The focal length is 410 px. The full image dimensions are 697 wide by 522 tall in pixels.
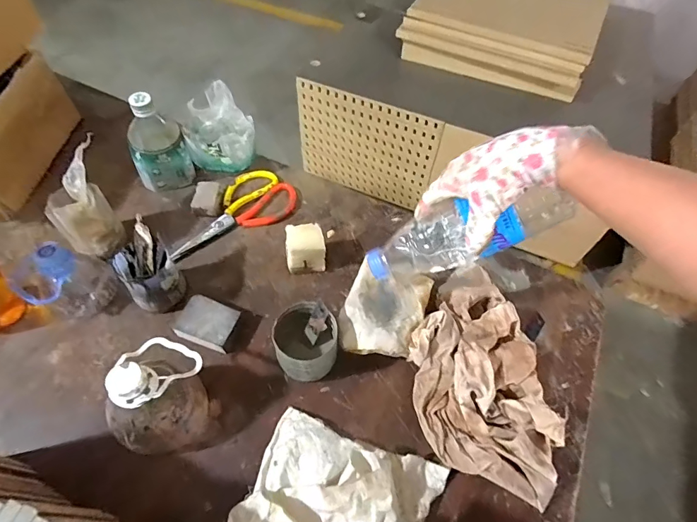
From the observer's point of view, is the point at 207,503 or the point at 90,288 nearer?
the point at 207,503

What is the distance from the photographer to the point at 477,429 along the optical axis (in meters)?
0.416

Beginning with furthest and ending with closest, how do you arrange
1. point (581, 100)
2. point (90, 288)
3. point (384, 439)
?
point (581, 100)
point (90, 288)
point (384, 439)

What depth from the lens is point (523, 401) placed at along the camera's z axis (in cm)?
43.2

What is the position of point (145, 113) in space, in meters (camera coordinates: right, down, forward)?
(-0.279, -0.202, 0.558)

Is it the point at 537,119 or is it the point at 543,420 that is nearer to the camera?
the point at 543,420

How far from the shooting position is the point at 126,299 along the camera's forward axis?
0.529 meters

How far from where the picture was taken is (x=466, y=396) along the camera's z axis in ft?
1.398

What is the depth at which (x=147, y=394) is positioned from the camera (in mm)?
372

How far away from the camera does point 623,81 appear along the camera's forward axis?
1281 millimetres

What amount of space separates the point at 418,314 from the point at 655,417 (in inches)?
48.56

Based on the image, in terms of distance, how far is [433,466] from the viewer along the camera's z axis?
0.433 metres

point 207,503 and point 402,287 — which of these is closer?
point 207,503

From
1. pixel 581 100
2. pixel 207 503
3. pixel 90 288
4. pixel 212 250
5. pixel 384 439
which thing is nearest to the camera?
pixel 207 503

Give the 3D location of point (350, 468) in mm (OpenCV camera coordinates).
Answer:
(2, 197, 387)

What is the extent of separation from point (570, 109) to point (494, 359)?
1.113m

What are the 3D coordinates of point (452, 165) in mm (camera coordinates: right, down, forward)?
(101, -93, 394)

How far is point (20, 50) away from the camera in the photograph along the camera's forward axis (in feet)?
1.919

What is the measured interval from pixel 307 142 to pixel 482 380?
4.040ft

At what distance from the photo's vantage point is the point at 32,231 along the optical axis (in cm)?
57.7

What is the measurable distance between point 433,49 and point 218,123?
36.74 inches

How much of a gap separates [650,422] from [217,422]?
54.33 inches

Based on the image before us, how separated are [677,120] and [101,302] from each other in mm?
2142
